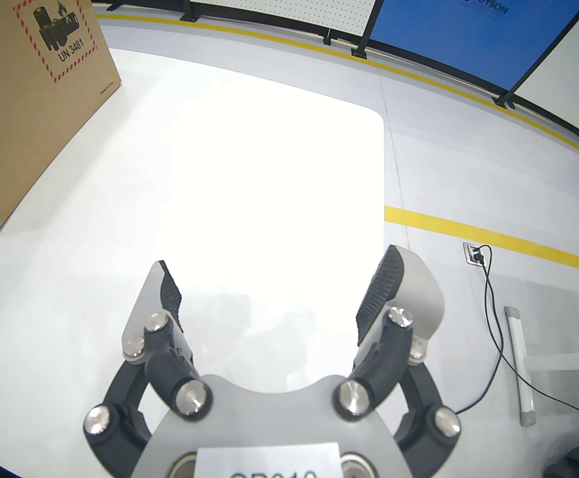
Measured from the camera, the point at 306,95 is 395 mm away.
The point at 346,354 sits 228 mm from the camera.
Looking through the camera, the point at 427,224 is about 1046 mm away.
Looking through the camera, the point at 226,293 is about 238 mm away.
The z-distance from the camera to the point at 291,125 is 358 mm.
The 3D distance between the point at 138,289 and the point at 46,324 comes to 90 mm.
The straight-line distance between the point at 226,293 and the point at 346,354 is 140 mm.
